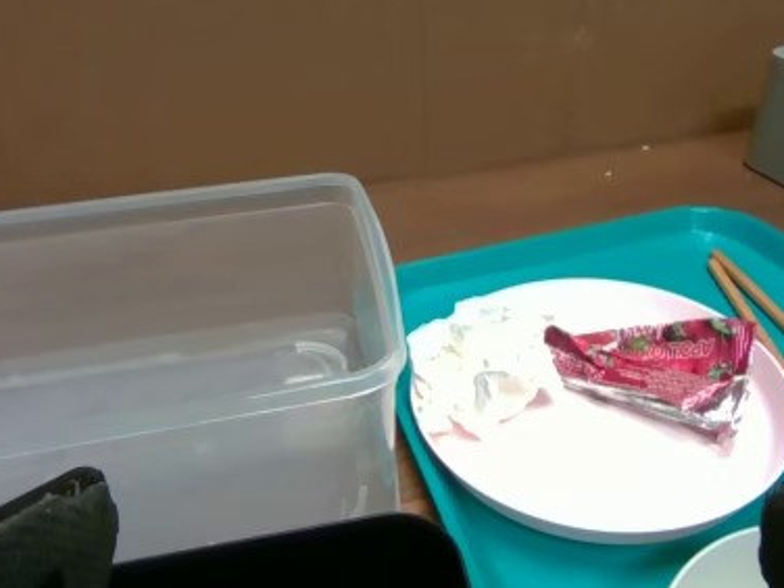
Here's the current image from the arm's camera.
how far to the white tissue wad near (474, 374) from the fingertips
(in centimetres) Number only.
26.4

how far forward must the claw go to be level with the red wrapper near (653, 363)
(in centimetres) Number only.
20.7

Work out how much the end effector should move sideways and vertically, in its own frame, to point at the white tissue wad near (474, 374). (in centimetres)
right: 1.7, down: 13.6

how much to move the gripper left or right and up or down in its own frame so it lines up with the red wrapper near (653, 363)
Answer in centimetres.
right: 10.4, down: 11.6

